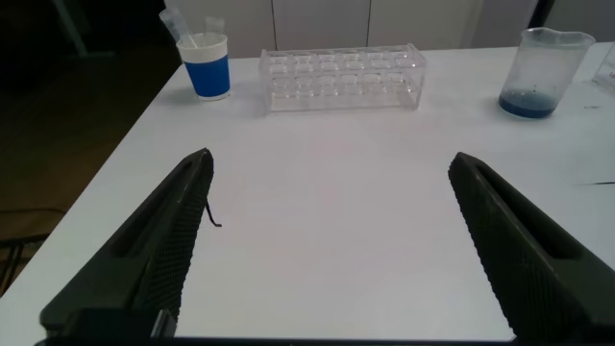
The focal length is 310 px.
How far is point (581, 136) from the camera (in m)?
0.404
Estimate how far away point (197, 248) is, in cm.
29.8
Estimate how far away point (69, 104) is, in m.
2.228
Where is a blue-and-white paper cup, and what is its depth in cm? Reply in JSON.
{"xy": [206, 59], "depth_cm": 47.1}
